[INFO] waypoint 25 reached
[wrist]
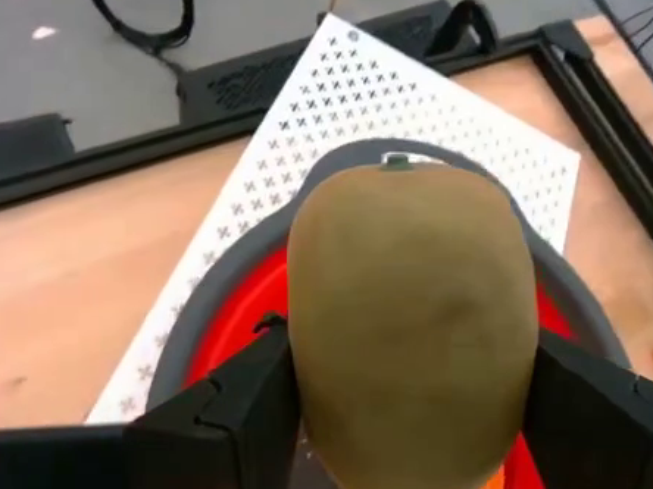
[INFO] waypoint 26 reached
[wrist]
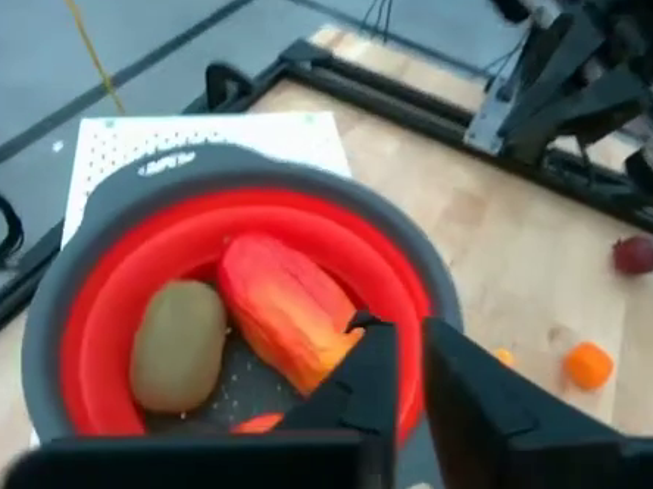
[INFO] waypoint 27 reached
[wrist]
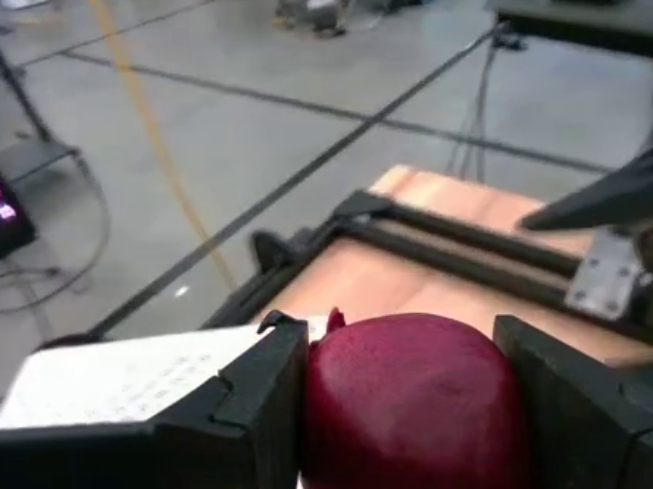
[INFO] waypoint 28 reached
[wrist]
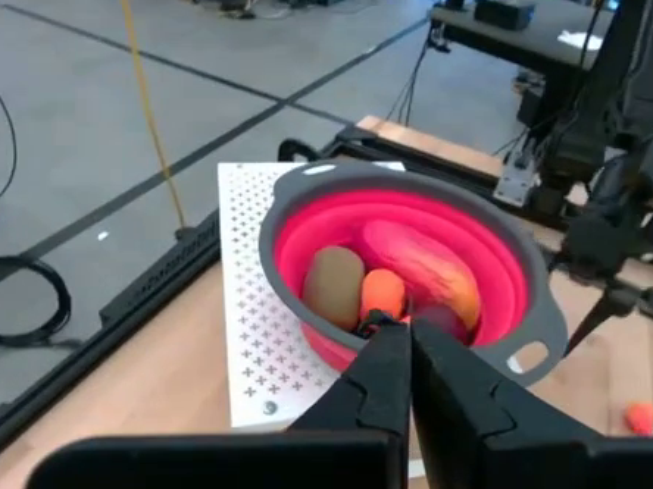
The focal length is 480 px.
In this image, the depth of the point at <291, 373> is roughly 33.6 cm.
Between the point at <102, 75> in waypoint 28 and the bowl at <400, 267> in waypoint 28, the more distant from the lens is the point at <102, 75> in waypoint 28.
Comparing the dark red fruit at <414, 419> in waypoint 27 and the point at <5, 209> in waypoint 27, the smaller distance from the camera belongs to the dark red fruit at <414, 419> in waypoint 27.
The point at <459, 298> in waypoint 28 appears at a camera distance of 34.3 cm.
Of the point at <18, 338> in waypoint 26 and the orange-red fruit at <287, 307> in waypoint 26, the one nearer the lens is the orange-red fruit at <287, 307> in waypoint 26.
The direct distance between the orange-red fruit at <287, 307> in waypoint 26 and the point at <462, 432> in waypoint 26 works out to 19.0 cm.
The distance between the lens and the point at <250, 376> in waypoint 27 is 7.6 cm.
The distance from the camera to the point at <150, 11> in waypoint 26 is 236.2 cm.
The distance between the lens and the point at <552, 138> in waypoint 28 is 68.9 cm.
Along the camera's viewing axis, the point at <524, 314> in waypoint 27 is 46.6 cm out.
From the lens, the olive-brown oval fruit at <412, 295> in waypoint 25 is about 8.0 cm away.
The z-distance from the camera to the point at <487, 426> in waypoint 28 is 5.9 cm.
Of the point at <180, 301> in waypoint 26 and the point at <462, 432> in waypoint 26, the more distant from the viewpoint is the point at <180, 301> in waypoint 26.
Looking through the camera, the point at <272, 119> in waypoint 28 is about 278.8 cm away.
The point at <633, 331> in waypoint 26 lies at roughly 49.8 cm from the camera.
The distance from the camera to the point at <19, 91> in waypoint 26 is 190.9 cm.
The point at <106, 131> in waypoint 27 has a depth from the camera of 310.2 cm.
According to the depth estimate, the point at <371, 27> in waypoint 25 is 86.7 cm from the camera.
